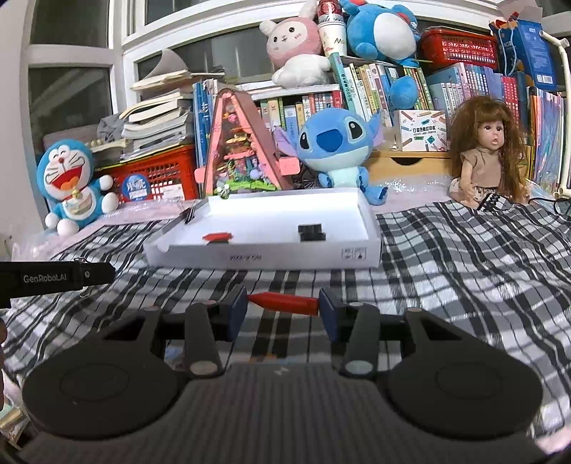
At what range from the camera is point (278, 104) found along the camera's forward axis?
0.573m

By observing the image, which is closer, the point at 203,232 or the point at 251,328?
the point at 251,328

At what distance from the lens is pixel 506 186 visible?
15.62 inches

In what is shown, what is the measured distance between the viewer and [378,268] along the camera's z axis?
0.276 m

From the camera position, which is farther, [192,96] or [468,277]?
[192,96]

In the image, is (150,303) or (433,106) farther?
(433,106)

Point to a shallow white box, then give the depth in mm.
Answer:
(264,255), 294 mm

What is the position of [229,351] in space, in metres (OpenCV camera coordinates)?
(-0.042, 0.099, 0.193)

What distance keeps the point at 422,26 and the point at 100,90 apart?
106.2 cm

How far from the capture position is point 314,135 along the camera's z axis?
0.456 m

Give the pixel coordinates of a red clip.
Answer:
(284,303)

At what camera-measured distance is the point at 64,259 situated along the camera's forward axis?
0.361 meters

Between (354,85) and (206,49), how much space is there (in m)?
0.570

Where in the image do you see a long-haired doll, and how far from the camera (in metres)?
(489, 154), 0.403 metres

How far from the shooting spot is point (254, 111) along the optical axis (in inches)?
19.92

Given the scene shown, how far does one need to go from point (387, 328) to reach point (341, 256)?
0.658 feet

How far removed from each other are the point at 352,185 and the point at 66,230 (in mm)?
670

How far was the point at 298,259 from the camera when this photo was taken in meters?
0.289

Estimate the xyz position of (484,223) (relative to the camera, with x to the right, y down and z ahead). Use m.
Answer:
(0.308, -0.006, 0.321)

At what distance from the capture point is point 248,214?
474 mm
